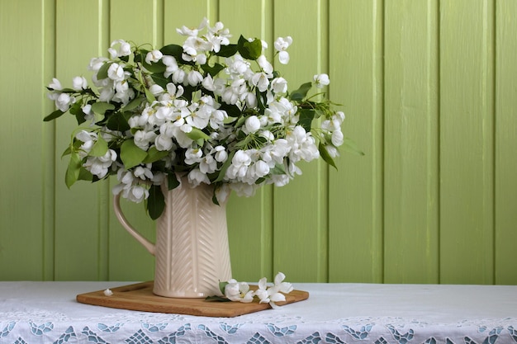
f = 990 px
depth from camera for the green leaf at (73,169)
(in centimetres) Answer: 150
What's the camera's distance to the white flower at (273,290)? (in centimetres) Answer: 153
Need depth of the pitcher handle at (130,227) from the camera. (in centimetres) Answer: 163
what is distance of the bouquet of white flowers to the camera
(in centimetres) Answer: 149
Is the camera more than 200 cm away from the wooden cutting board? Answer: no
